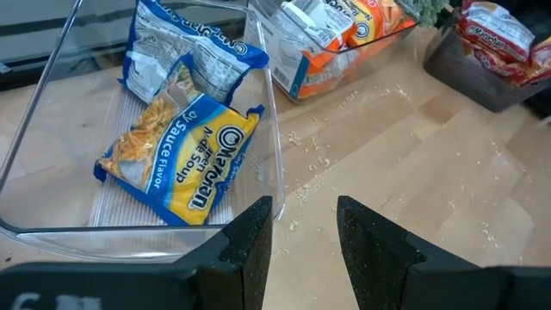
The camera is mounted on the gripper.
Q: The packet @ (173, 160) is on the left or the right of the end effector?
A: left
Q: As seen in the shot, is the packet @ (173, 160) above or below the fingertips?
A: above
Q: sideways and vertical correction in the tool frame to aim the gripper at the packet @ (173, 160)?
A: 103 mm left, 30 mm down
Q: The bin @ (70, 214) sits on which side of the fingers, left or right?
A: left
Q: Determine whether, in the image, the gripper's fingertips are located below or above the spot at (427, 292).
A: above
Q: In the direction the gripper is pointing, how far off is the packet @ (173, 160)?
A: about 131 mm
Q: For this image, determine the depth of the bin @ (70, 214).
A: about 232 mm
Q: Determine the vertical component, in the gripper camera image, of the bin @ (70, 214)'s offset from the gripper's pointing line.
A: 69 mm down
